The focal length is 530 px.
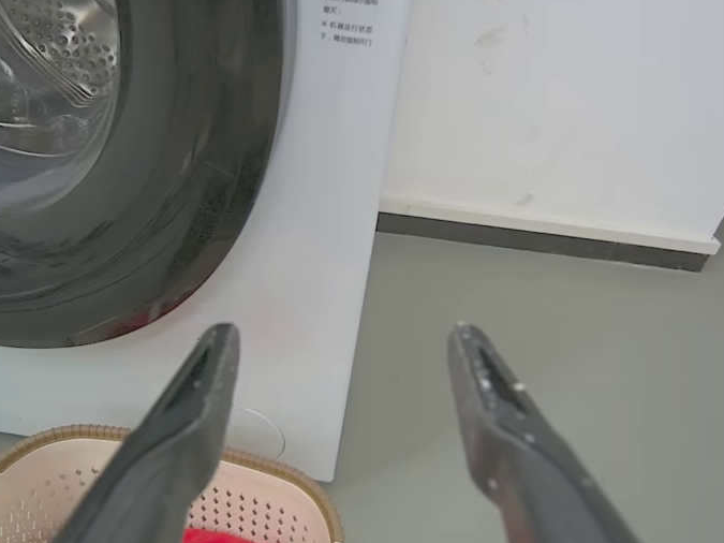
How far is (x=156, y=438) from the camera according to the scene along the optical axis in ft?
0.256

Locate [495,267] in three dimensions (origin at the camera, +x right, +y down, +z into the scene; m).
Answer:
(0.244, -0.008, 0.992)

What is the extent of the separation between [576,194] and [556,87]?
0.195 m

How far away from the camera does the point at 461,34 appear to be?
85.6 centimetres

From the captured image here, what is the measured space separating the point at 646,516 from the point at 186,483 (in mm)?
684

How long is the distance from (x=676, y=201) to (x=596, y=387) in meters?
0.396

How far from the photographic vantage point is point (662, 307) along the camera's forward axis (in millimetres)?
941

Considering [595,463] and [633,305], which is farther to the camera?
[633,305]

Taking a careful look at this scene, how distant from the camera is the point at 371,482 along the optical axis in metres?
0.606

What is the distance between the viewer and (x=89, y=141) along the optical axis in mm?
358

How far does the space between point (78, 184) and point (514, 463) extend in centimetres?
36.3

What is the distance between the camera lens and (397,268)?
3.161ft

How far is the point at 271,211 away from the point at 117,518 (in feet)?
1.046

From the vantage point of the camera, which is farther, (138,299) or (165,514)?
(138,299)

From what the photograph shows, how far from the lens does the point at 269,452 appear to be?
542mm

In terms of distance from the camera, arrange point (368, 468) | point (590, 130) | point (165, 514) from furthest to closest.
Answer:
point (590, 130) → point (368, 468) → point (165, 514)

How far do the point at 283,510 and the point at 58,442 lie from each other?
208mm

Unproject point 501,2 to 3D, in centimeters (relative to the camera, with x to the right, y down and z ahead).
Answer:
(20.7, -40.1, 82.2)

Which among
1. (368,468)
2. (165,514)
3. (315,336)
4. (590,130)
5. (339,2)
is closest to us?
(165,514)

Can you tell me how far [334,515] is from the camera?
407mm

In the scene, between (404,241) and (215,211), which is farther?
(404,241)

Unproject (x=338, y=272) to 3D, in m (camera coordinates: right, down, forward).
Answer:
(-0.018, 0.000, 0.401)

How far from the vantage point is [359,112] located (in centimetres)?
33.0
